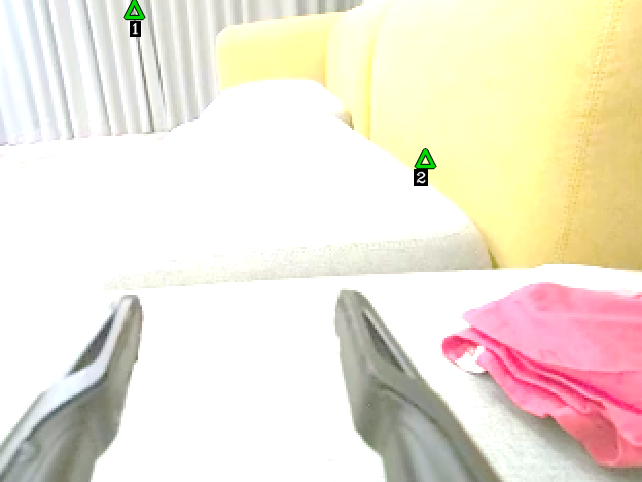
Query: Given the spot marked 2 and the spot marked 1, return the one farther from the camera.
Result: the spot marked 1
